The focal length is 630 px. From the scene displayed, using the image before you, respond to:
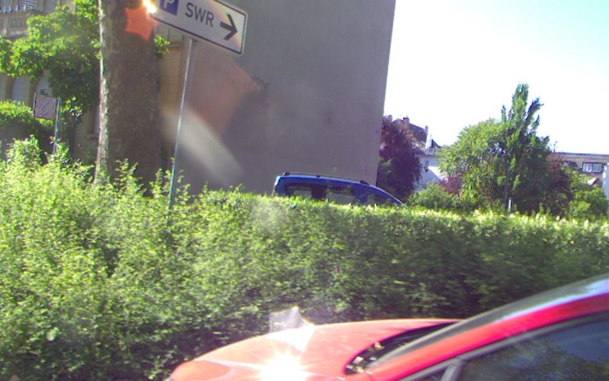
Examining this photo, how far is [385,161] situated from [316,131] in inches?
1125

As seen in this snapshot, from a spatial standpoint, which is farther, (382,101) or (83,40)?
(382,101)

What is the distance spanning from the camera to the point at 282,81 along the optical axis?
22404 mm

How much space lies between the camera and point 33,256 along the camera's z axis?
493 cm

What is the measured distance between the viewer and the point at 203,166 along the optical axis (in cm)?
1945

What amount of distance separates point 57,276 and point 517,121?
3887cm

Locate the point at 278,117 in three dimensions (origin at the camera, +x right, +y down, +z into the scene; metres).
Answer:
(-0.87, -2.44, 22.31)

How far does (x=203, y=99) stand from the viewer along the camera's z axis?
19.2m

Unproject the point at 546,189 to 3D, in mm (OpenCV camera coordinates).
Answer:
(16396, -79, 41626)

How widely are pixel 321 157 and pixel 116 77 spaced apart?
1790 centimetres

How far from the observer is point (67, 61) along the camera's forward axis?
18.4 metres

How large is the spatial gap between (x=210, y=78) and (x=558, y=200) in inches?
1388

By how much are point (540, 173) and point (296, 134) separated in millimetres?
23744

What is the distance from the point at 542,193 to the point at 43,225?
37.4 meters

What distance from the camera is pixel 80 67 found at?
17.9 metres

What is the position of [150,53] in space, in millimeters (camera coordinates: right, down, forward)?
(-1697, -1447, 7185)

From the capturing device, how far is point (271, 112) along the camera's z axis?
21963mm

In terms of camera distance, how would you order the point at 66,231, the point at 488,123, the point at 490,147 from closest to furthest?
the point at 66,231, the point at 490,147, the point at 488,123

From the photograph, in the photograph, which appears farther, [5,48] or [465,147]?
[465,147]

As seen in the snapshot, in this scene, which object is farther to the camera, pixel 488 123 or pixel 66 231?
pixel 488 123

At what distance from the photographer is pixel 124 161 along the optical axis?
7081mm

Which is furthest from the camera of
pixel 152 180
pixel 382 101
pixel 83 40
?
pixel 382 101

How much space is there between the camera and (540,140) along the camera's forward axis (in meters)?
41.9
